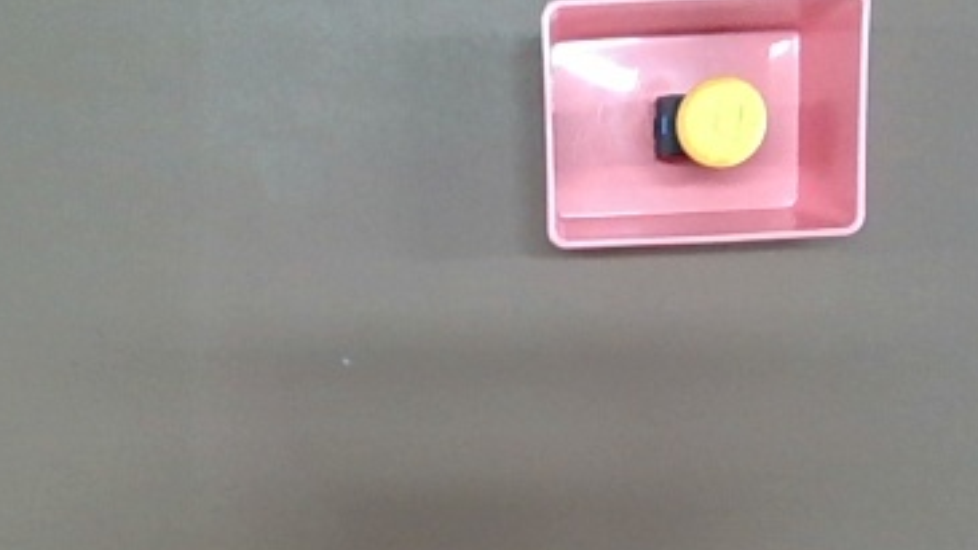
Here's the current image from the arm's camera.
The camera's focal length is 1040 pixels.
### width check, the yellow button vs 6 centimetres: is it wider
No.

### What's the camera's distance to the yellow button? In cm, please. Round it.
45 centimetres.

